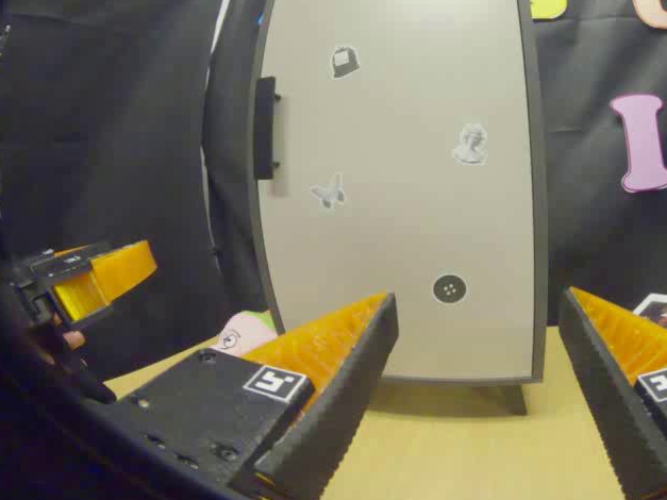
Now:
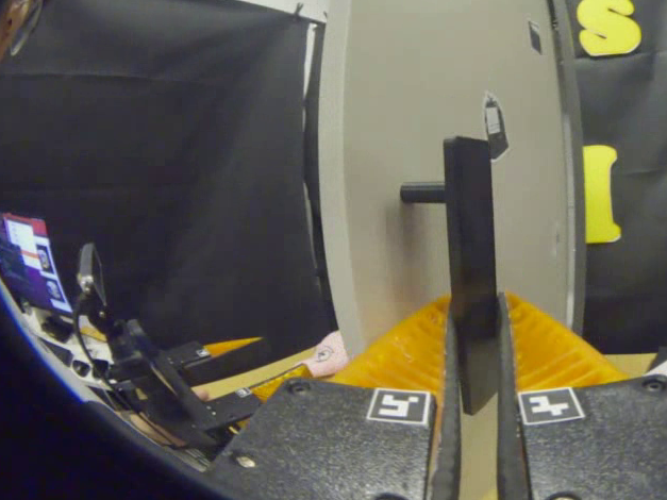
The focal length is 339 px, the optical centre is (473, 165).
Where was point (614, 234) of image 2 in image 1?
hidden
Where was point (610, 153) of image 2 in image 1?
hidden
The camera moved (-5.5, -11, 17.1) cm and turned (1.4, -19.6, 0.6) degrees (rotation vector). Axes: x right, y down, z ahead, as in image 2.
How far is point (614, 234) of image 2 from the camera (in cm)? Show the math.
In image 1: hidden, so can't triangulate
Depth ≈ 84.6 cm
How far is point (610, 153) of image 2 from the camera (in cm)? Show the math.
In image 1: hidden, so can't triangulate
Depth ≈ 87.1 cm
